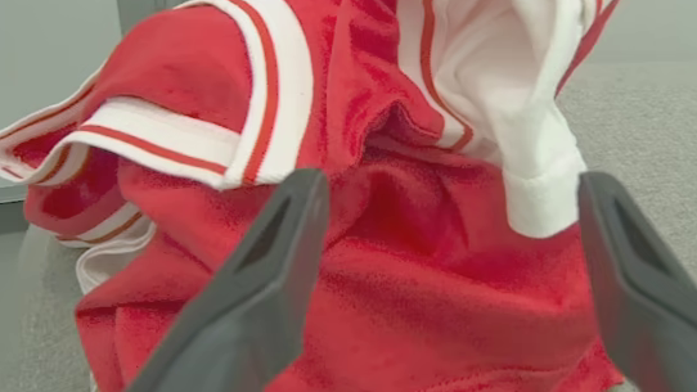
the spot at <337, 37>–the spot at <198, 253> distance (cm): 7.0
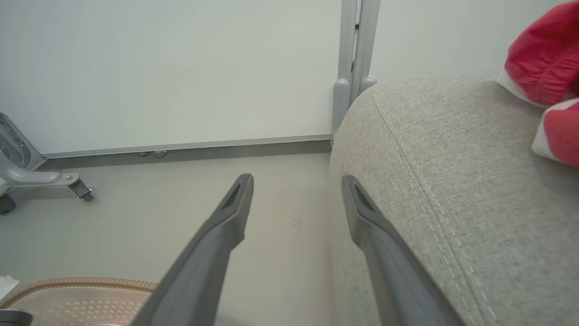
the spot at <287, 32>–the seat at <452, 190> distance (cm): 47.9
